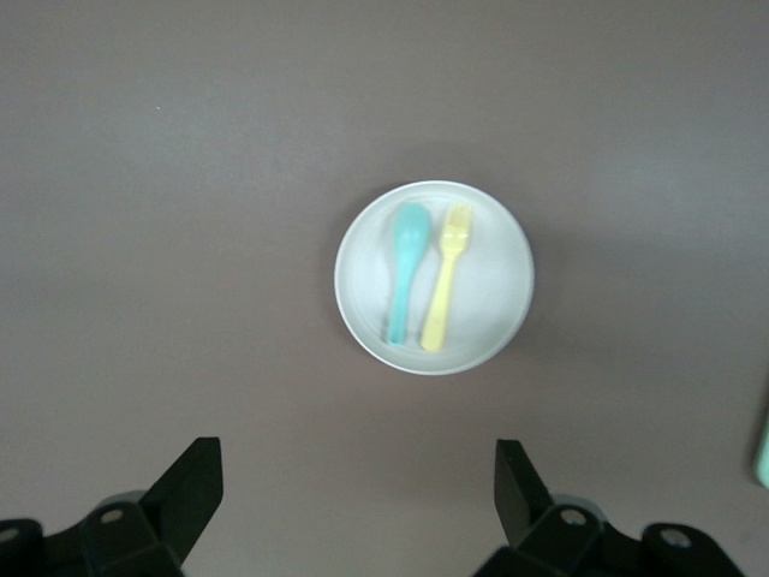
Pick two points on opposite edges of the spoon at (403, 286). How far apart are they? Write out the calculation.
Real span ≈ 14.5 cm
Edge pixels: (395, 344), (416, 202)
Span in the image = sqrt((416 - 395)^2 + (344 - 202)^2) = 144 px
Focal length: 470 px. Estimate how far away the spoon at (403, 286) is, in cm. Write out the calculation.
Distance from the camera = focal length * real span / span in the image = 470 * 14.5 / 144 = 47.3 cm
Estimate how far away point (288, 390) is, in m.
0.500
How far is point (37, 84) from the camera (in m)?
0.431
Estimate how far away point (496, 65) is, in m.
0.437
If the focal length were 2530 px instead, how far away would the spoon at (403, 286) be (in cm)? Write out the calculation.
Distance from the camera = focal length * real span / span in the image = 2530 * 14.5 / 144 = 254.8 cm
